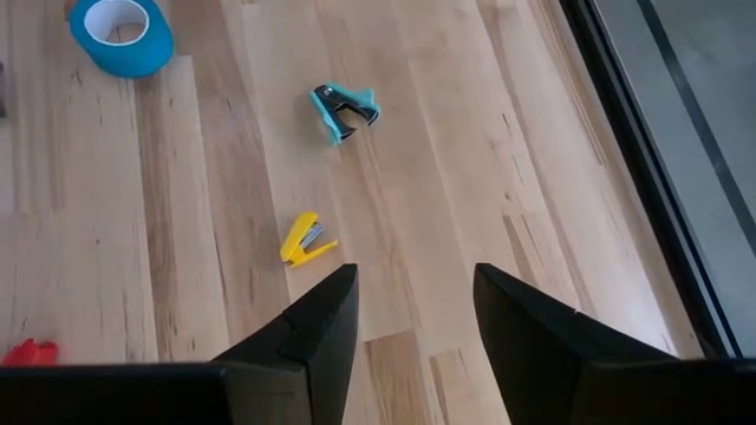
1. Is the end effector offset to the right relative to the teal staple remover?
yep
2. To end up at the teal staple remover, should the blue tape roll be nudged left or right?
right
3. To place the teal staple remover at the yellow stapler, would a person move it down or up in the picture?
down
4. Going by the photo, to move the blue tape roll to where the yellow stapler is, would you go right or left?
right
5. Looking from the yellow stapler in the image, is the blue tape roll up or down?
up
